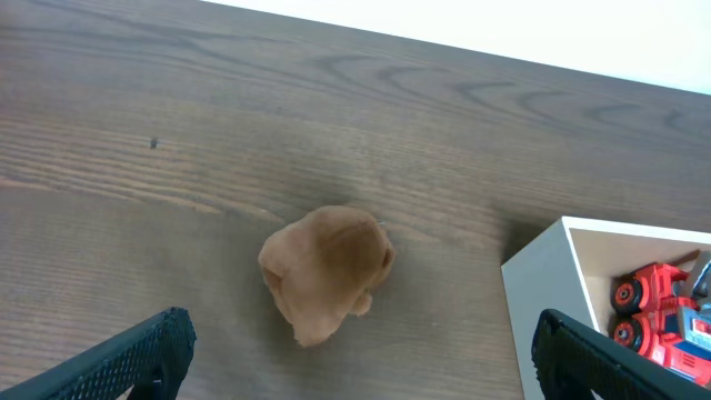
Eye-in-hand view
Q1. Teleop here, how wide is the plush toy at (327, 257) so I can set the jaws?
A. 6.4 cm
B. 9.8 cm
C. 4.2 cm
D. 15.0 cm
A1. B.

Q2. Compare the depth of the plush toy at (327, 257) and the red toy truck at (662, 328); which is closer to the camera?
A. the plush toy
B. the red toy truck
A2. A.

